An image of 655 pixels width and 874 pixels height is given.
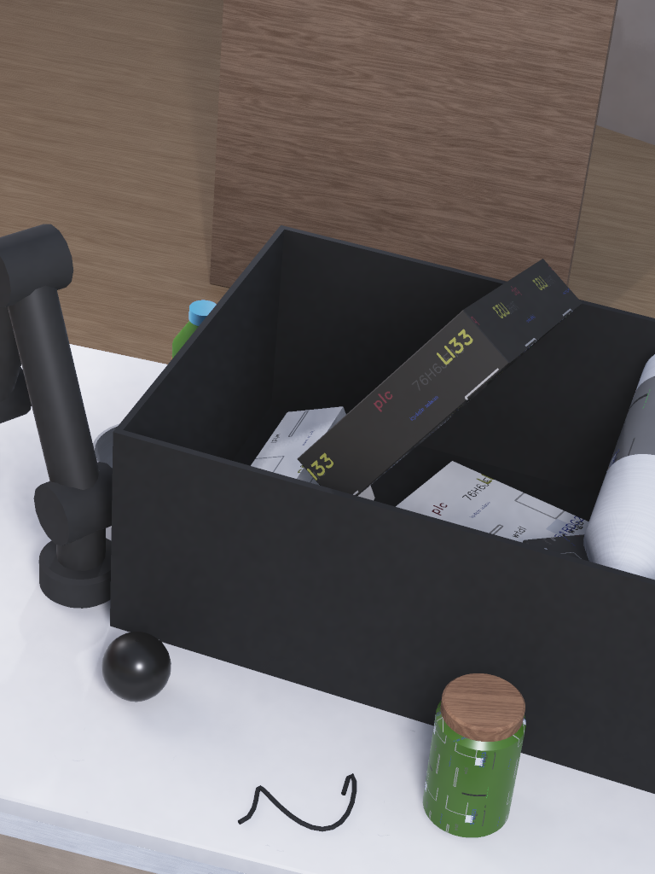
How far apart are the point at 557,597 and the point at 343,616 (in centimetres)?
19.8

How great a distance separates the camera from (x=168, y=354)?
12.310 feet

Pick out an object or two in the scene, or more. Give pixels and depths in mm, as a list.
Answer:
- bottle (628, 492): 1674 mm

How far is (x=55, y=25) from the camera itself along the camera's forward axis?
194.95 inches

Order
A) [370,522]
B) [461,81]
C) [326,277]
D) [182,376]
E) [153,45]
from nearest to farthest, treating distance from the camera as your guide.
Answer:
[370,522], [182,376], [326,277], [461,81], [153,45]

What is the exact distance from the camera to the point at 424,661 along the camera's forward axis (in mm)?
1659

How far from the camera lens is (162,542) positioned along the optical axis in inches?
66.55

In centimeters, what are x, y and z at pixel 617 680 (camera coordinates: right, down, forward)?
(24.0, 20.2, 159.7)

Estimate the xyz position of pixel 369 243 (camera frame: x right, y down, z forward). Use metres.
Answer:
(0.084, -0.384, 3.824)

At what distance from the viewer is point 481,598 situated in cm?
160.0

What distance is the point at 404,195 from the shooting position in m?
3.744

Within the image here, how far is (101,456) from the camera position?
1.940 meters

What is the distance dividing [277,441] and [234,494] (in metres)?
0.218

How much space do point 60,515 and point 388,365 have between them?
0.429 metres

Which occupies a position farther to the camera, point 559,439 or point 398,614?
point 559,439

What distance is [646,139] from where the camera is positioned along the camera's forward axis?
4664mm

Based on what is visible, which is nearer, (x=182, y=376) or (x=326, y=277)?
(x=182, y=376)

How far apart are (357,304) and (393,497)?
200 millimetres
